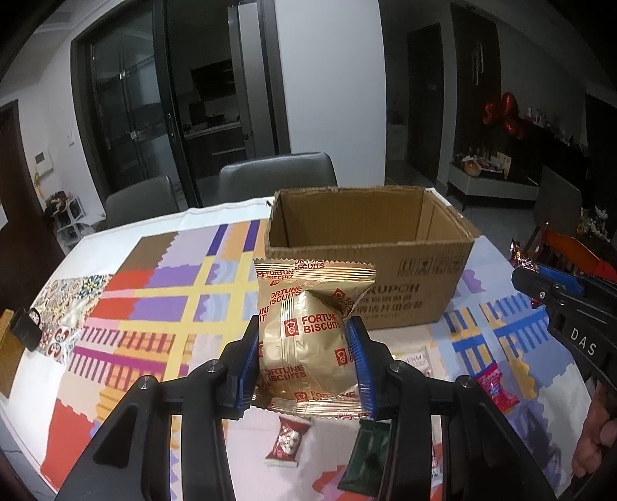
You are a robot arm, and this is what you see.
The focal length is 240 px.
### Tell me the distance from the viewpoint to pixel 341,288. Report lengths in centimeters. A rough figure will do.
11 cm.

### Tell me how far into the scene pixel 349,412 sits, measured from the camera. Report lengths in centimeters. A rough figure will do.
8 cm.

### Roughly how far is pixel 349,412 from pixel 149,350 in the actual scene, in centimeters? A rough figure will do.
37 cm.

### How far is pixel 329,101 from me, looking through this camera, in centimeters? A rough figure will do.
113 cm.

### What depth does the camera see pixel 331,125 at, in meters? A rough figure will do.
1.23 m.

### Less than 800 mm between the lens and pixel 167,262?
Yep.

